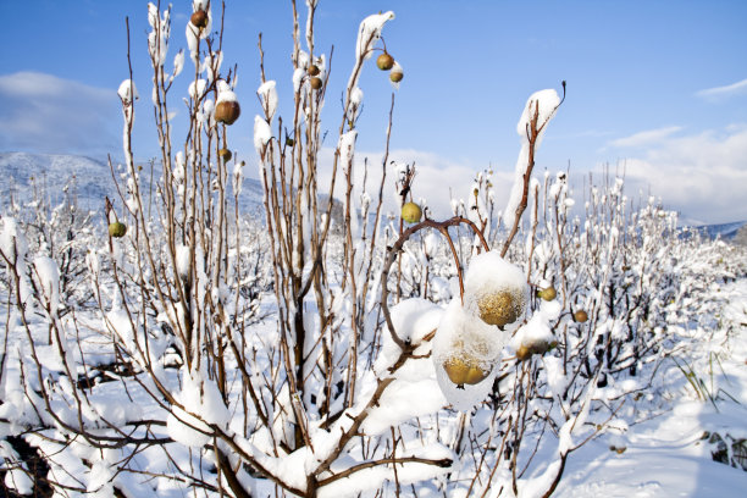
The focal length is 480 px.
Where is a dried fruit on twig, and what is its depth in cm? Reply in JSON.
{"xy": [464, 370], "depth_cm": 64.1}
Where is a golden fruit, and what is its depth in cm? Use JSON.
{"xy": [502, 306], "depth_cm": 60.7}
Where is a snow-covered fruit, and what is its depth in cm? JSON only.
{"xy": [496, 289], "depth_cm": 60.9}
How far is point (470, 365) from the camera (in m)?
0.641
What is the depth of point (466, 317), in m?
0.645
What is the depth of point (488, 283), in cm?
61.4
